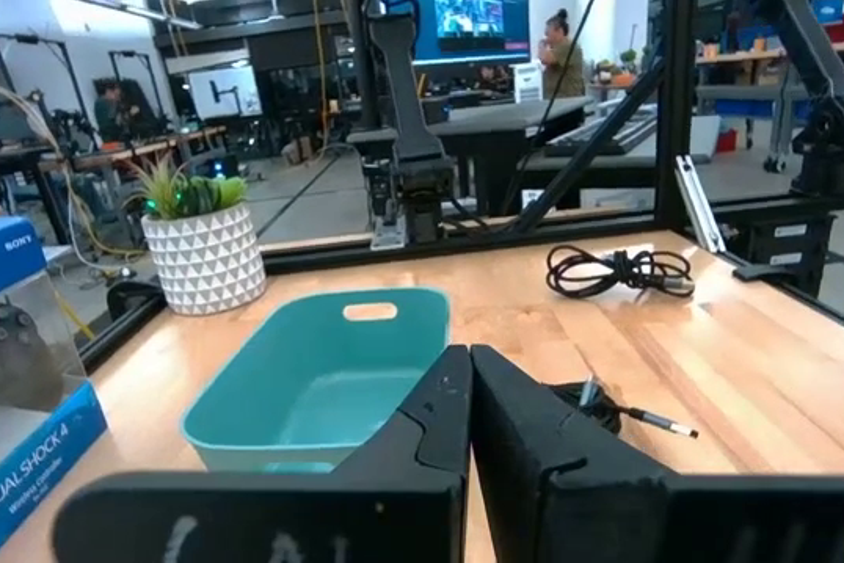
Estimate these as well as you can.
Input: Which direction along each gripper axis, and how far, to get the fingertips on the blue box at (x=10, y=421)?
Output: 11.6 inches to the left, 6.0 inches down and 7.8 inches forward in the gripper frame.
Input: Check whether the teal bin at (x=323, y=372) sits less than 6 inches away from the jaw tips. Write 1 for yes and 0 for no.
Output: 0
